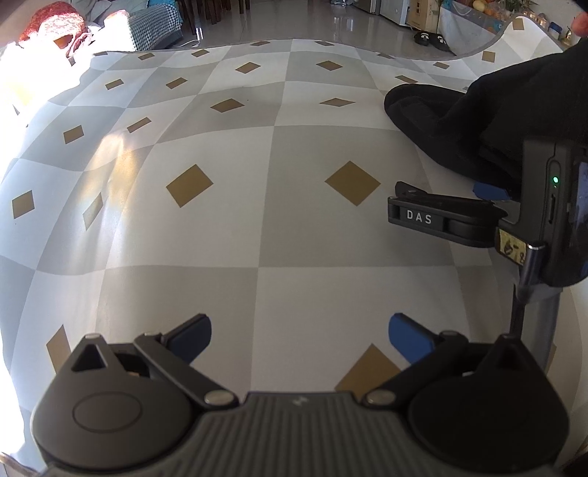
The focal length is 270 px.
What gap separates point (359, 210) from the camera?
24.2cm

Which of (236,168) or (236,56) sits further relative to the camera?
(236,56)

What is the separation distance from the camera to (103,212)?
0.27 metres

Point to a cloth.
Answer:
(279,206)

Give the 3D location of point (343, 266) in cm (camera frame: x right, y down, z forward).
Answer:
(3.4, 1.0, 21.4)

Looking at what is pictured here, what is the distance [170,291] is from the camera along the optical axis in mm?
204

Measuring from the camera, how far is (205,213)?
0.24 m

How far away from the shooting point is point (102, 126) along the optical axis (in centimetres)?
38.4

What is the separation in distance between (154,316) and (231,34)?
7.093 feet

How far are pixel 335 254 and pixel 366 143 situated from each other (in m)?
0.15

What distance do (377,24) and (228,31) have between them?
124.5cm

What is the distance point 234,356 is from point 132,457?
14.8 cm

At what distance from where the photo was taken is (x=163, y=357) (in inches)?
2.99

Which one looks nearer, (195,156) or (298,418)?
(298,418)

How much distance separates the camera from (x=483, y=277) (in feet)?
0.67

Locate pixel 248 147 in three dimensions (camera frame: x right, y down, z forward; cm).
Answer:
(-5.7, -11.9, 28.8)

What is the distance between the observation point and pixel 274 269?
214 millimetres

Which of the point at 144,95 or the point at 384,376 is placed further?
the point at 144,95
